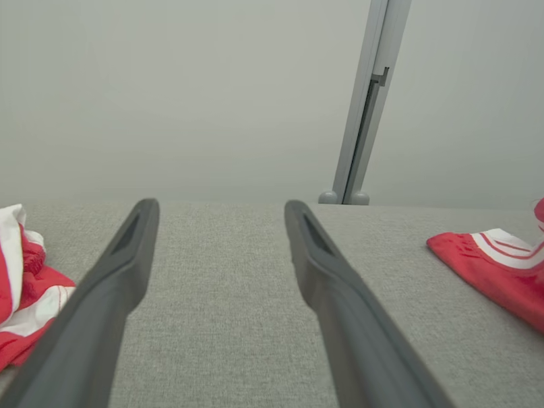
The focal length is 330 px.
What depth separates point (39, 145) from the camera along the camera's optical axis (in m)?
0.603

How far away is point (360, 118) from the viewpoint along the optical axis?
67.5 cm

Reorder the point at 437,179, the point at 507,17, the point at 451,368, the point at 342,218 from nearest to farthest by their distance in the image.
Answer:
the point at 451,368, the point at 342,218, the point at 507,17, the point at 437,179

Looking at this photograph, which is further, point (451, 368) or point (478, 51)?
point (478, 51)

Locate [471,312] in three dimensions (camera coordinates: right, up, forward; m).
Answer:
(0.156, -0.086, 0.281)

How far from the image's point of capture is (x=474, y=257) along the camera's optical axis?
12.38 inches

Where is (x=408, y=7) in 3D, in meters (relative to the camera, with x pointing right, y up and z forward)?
(0.234, 0.340, 0.576)

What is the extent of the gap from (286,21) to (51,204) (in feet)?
1.546

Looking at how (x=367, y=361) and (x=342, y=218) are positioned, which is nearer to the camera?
(x=367, y=361)

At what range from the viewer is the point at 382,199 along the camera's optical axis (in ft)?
2.522

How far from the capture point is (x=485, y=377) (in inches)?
9.12

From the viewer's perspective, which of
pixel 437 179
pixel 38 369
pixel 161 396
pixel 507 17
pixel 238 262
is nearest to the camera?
pixel 38 369

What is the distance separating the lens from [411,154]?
28.36 inches

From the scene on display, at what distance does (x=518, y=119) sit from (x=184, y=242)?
28.52 inches

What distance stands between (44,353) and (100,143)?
0.655m

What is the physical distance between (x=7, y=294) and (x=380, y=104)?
0.652 m

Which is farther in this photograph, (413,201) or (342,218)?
(413,201)

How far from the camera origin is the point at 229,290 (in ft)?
0.893

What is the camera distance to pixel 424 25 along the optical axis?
59.5 centimetres

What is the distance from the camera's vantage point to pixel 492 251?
323 mm

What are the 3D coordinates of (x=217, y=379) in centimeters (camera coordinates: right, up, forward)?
(-3.4, -10.9, 20.5)

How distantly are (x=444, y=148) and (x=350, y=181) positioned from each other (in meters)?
0.197

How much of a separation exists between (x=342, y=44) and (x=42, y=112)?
0.574 metres
